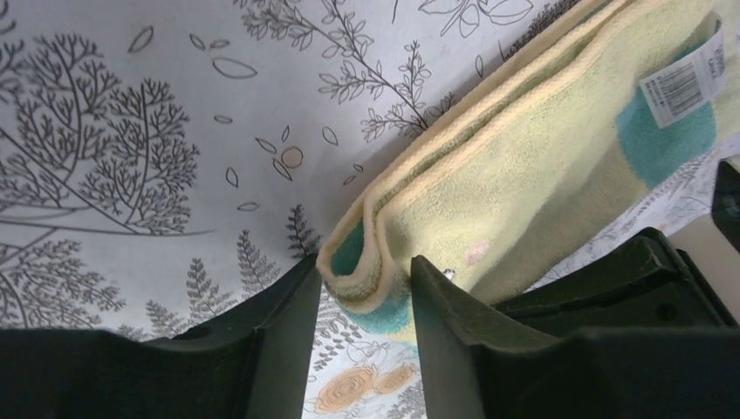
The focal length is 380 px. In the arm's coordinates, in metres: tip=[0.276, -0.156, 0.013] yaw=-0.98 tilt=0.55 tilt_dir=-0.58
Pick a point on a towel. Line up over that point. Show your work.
Towel: pixel (548, 150)
Where the gripper would land: (365, 262)
Gap right in the picture ≈ 0.088 m
Gap up in the picture ≈ 0.029 m
Picture right, in the arm's axes = (cos(yaw), sin(yaw)) = (cos(-0.98), sin(-0.98)) = (0.557, -0.830)
Picture up, in the arm's axes = (-sin(yaw), cos(yaw)) = (0.830, 0.557)
Move = gap right * picture right + gap up * picture up = 0.088 * (0.557, -0.830) + 0.029 * (0.830, 0.557) = (0.073, -0.057) m
Goal = tip + move = (0.276, -0.156) + (0.073, -0.057) = (0.349, -0.213) m
Length of the move = sqrt(0.073^2 + (-0.057)^2) = 0.093 m
Lined up to begin with (within 0.02 m)? 0.093 >= 0.02, so no
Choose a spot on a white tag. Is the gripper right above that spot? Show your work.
White tag: pixel (689, 82)
Where the gripper would land: (365, 262)
Gap right in the picture ≈ 0.168 m
Gap up in the picture ≈ 0.048 m
Picture right, in the arm's axes = (cos(yaw), sin(yaw)) = (cos(-0.98), sin(-0.98)) = (0.557, -0.830)
Picture up, in the arm's axes = (-sin(yaw), cos(yaw)) = (0.830, 0.557)
Move = gap right * picture right + gap up * picture up = 0.168 * (0.557, -0.830) + 0.048 * (0.830, 0.557) = (0.133, -0.113) m
Goal = tip + move = (0.276, -0.156) + (0.133, -0.113) = (0.409, -0.269) m
Length of the move = sqrt(0.133^2 + (-0.113)^2) = 0.175 m
Lined up (within 0.02 m)? 0.175 >= 0.02, so no
